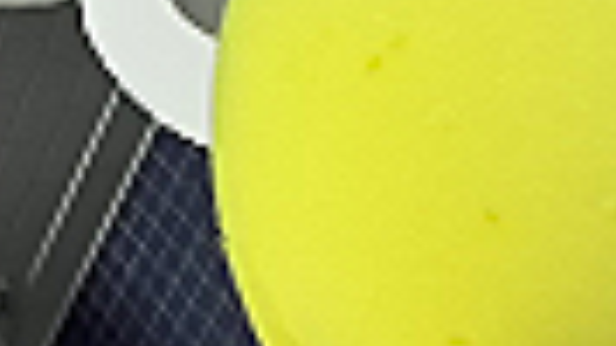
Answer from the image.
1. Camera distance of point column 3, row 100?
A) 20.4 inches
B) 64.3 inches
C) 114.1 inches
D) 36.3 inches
D)
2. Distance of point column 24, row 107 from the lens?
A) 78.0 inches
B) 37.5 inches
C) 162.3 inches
B)
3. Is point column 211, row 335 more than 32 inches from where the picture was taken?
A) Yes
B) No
A)
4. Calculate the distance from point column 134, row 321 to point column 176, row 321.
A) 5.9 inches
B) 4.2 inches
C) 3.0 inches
B)
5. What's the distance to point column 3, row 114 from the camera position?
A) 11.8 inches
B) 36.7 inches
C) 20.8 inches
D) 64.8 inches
B)
